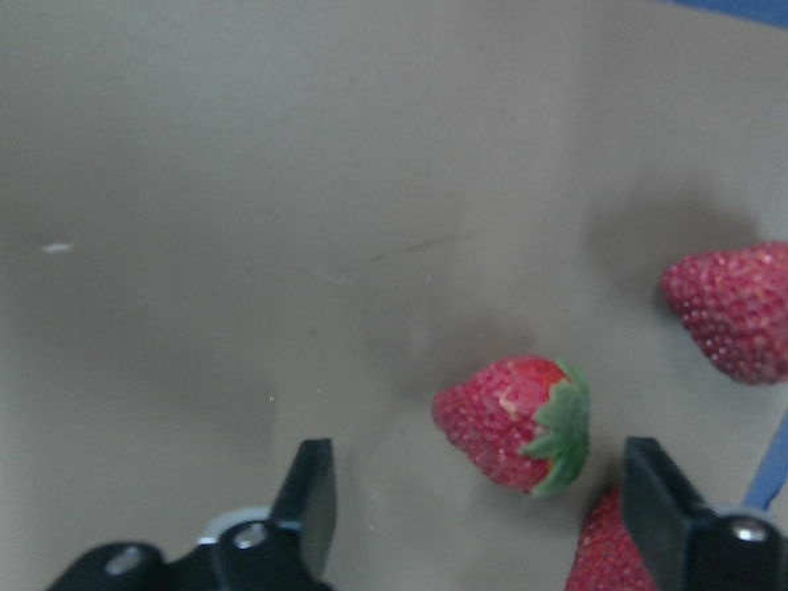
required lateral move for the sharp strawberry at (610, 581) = Right.
